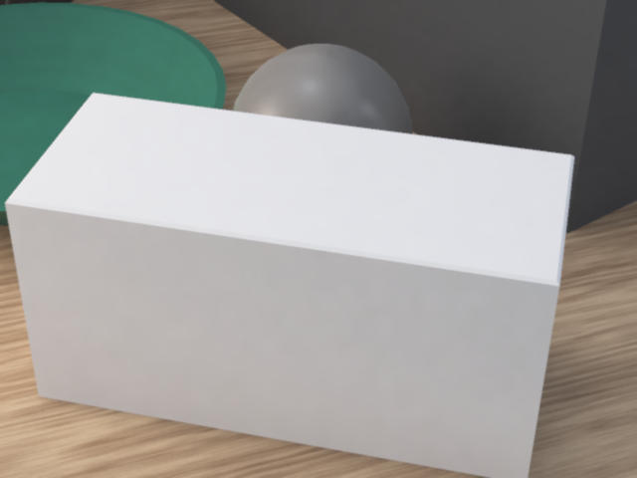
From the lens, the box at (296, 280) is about 269mm away.
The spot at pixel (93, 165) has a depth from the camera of 288mm.
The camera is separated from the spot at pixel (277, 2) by 471mm.
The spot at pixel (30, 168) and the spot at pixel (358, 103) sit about 121mm from each other.
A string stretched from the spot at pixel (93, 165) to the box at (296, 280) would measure 60mm.
